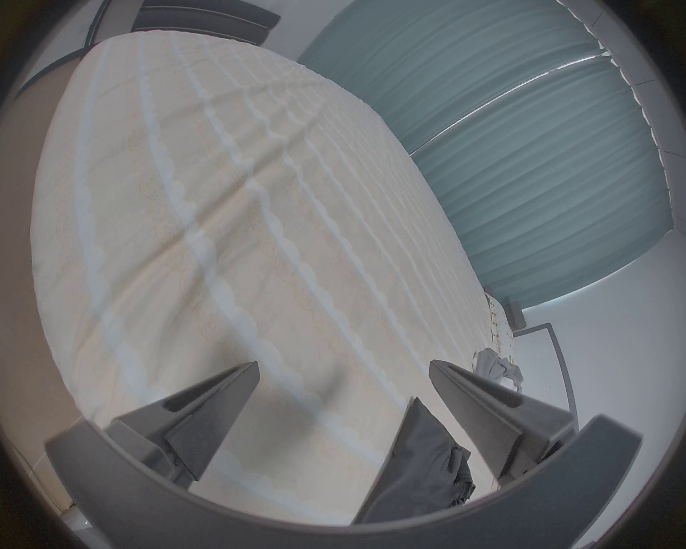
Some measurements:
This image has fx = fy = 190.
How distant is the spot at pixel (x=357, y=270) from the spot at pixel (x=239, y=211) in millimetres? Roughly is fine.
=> 149
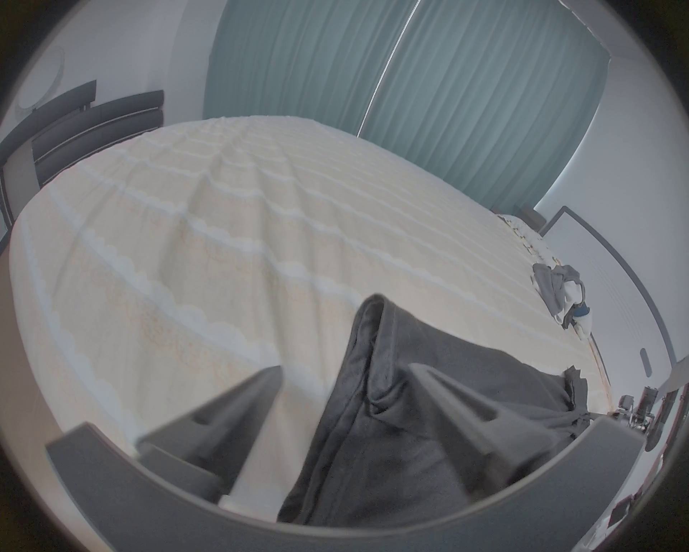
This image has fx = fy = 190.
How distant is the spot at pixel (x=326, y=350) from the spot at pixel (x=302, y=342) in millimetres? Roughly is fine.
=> 17
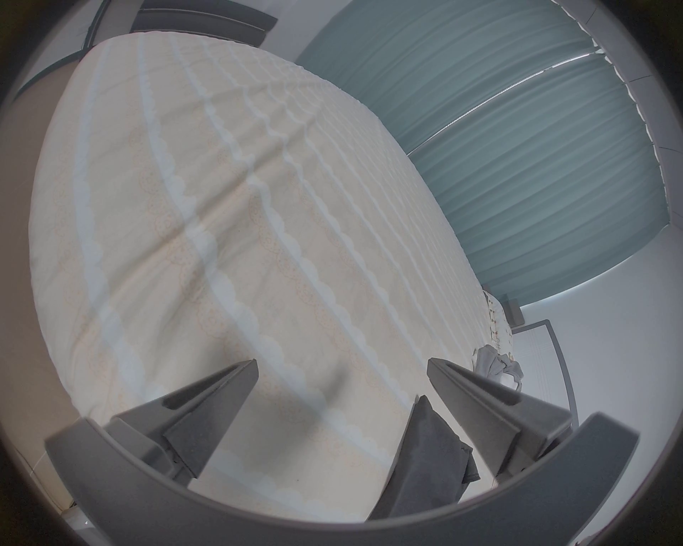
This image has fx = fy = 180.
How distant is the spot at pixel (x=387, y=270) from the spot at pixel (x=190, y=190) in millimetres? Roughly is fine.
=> 257
